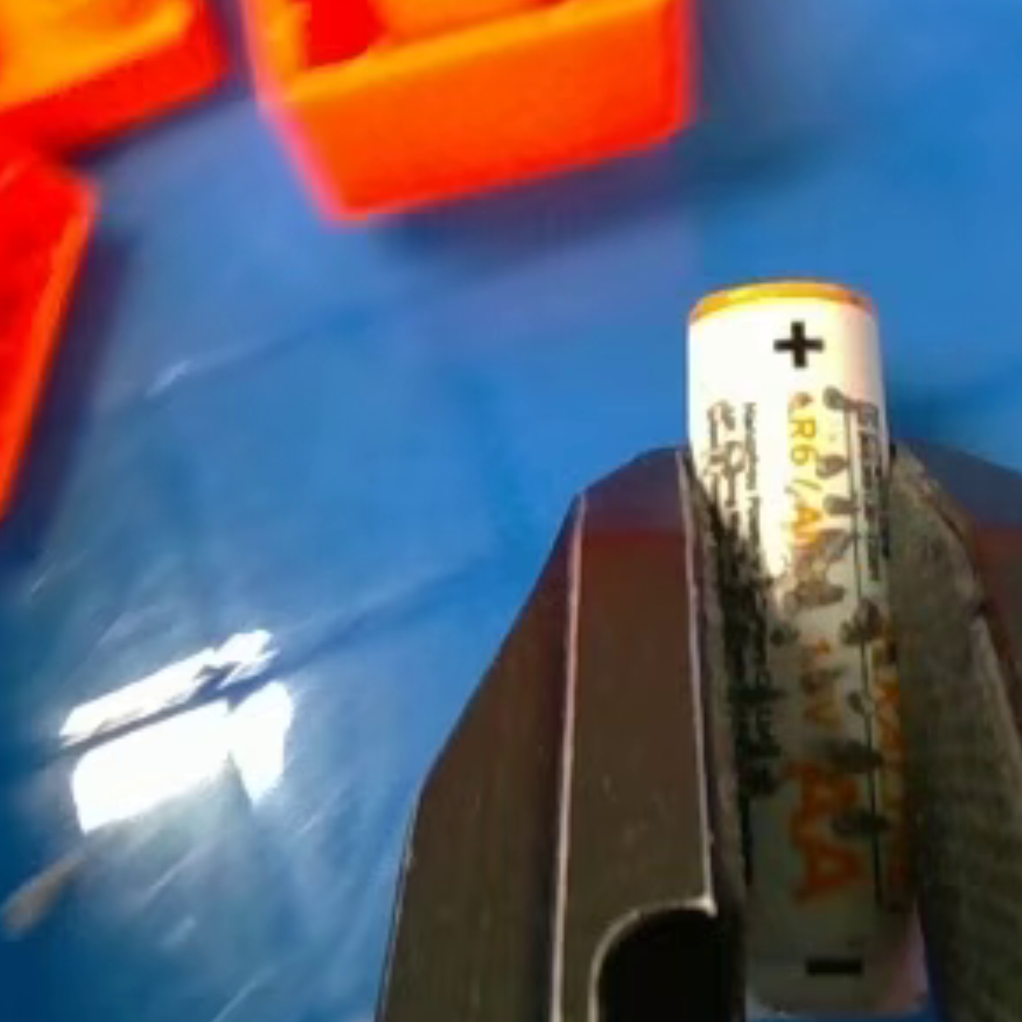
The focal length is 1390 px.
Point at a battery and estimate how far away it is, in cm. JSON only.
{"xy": [782, 355], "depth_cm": 9.6}
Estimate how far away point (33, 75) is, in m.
0.121
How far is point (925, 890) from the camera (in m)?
0.083
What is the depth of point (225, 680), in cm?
10.8
